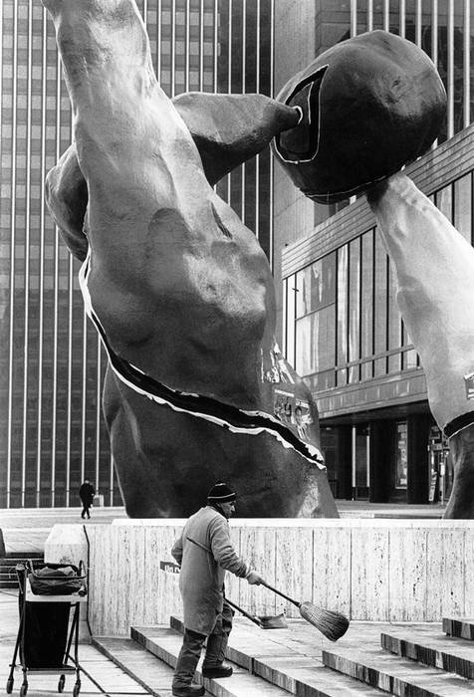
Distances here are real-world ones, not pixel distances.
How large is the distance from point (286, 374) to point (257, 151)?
3.05 meters

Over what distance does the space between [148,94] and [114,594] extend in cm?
599

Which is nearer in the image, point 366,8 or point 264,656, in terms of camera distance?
point 264,656

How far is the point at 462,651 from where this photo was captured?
10016mm

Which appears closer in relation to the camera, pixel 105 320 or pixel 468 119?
pixel 105 320

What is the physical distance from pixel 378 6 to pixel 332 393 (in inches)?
607

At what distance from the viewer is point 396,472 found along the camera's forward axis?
5262 centimetres

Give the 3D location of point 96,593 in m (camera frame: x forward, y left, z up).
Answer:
(13.75, 1.52, -2.65)

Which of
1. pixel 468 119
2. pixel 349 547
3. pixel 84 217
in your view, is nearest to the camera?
pixel 349 547

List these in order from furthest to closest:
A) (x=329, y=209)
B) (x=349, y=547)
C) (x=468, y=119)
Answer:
(x=329, y=209), (x=468, y=119), (x=349, y=547)

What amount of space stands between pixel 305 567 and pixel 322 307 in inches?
1590

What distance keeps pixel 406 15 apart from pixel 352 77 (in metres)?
33.3

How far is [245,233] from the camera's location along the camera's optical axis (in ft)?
52.6

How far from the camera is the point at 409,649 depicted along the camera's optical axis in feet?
34.2

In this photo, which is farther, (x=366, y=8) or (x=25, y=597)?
(x=366, y=8)

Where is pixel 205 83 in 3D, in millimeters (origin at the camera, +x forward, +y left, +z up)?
(79625, 1958, 16568)

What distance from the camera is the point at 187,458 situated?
15.3 m

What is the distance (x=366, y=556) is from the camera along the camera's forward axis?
13.9m

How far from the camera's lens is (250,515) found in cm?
1586

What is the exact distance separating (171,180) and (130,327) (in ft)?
6.01

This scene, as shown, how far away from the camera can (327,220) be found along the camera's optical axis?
52.7m

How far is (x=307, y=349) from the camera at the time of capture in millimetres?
56344

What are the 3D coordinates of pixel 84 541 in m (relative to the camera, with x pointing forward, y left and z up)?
(14.20, 1.70, -2.15)
